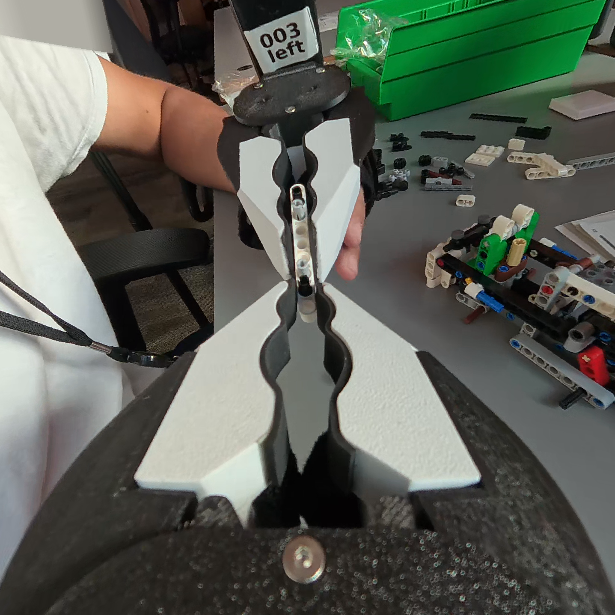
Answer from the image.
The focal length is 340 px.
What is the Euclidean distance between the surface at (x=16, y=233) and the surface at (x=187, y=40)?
3401 mm
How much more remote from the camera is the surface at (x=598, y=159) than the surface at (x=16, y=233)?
69 mm
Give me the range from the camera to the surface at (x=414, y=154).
403 mm
